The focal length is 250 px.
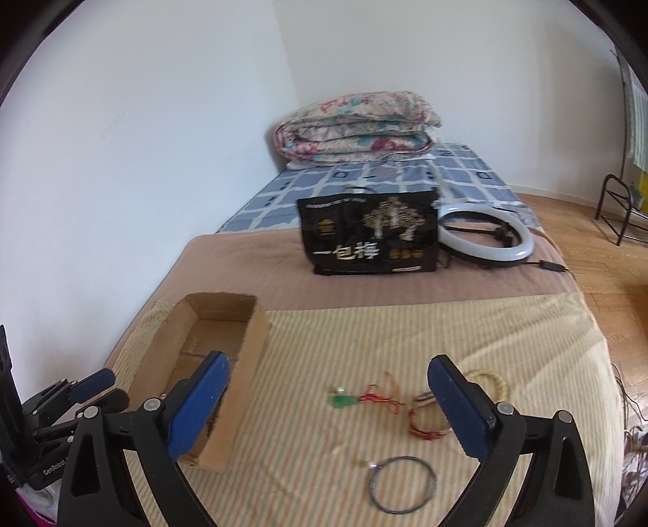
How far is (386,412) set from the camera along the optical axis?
0.26m

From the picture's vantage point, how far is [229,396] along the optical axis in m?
0.25

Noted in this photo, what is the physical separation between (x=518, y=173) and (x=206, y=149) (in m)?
1.78

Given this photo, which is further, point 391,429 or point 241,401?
point 241,401

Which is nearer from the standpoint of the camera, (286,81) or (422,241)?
(422,241)

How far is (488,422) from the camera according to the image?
0.183 feet

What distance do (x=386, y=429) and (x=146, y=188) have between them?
0.73m

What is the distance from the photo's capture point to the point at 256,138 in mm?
940

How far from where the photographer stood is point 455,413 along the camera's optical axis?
73mm

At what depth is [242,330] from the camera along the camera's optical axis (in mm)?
389

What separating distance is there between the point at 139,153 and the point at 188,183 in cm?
20.4

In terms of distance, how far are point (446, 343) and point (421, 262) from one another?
153 mm

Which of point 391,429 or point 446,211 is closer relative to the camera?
point 391,429

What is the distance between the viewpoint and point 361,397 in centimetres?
27.5

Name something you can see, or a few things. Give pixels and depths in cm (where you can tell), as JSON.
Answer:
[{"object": "brown bracelet", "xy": [425, 422]}, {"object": "pale bead bracelet", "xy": [496, 381]}, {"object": "black snack bag", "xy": [370, 235], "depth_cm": 40.3}, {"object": "thin dark ring", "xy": [403, 485]}, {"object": "white ring light", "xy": [486, 235]}, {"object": "open cardboard box", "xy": [251, 337], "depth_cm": 31.7}]

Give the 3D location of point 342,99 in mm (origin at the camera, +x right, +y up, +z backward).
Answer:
(71, 798, -874)

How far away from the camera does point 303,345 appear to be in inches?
13.85

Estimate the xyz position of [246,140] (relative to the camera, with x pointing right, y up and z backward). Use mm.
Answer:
(-333, 587, -881)
